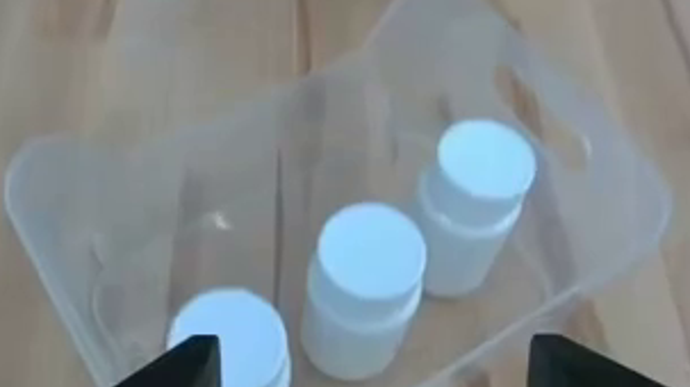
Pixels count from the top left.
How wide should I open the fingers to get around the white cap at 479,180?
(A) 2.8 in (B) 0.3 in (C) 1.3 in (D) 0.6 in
C
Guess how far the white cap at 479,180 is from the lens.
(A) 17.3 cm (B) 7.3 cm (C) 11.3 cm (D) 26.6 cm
D
